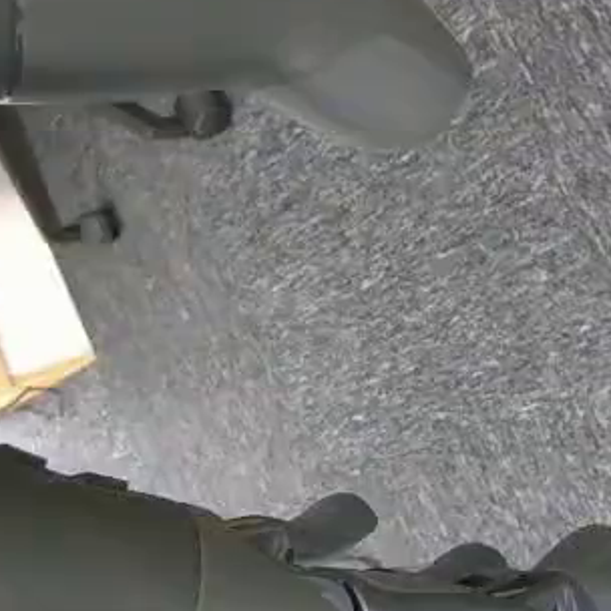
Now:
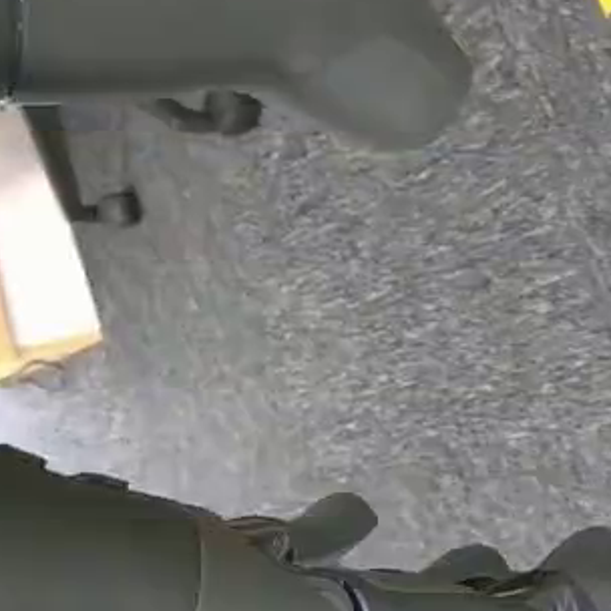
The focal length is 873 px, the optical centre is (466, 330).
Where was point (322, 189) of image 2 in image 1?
[304, 183]
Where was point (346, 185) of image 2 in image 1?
[329, 176]
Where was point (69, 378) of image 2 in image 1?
[66, 402]
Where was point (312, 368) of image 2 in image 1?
[312, 364]
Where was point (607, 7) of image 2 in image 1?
out of view
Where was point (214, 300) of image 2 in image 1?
[205, 307]
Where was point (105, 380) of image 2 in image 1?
[103, 400]
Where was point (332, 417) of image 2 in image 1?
[338, 410]
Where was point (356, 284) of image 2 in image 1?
[348, 274]
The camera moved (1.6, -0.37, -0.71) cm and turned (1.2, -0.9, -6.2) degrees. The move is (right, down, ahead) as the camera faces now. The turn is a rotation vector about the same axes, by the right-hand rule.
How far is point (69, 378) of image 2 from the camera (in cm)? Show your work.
Match in image 1: (66, 402)
Lens distortion: small
Corrected for the turn = (66, 402) rotated by (-1.2, 0.9, 6.2) degrees = (76, 377)
Parallax in x = 76 - 69 = 7 px, too small to triangulate
Depth ≈ 168.5 cm
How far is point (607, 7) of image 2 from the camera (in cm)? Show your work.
Match in image 1: out of view, so can't triangulate
Depth ≈ 73.2 cm
